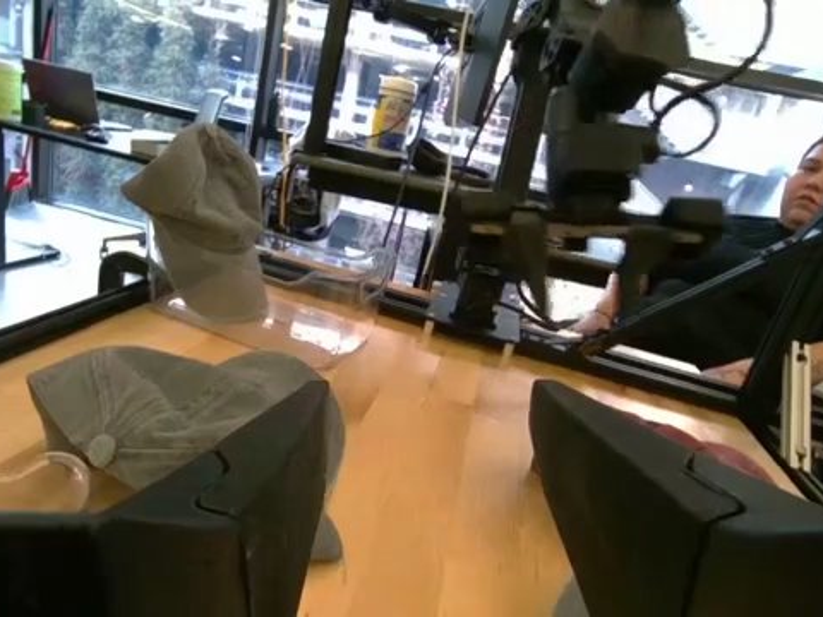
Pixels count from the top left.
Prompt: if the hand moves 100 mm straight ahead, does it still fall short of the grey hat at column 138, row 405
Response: yes

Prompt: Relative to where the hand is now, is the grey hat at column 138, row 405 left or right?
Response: left

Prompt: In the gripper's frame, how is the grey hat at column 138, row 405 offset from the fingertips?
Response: left 142 mm, down 99 mm, forward 179 mm

